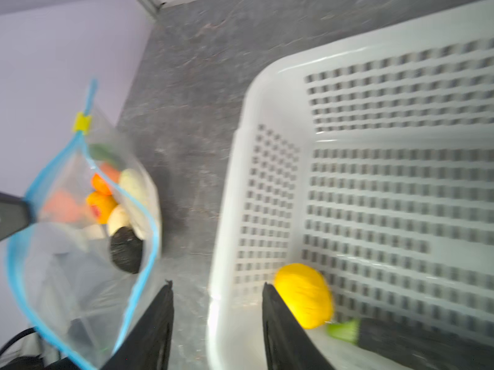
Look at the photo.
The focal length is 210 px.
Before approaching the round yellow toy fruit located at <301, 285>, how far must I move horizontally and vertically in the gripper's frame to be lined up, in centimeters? 7.8 cm to the right / 7.9 cm down
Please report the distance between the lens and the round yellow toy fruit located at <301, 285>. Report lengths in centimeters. around 18.9 cm
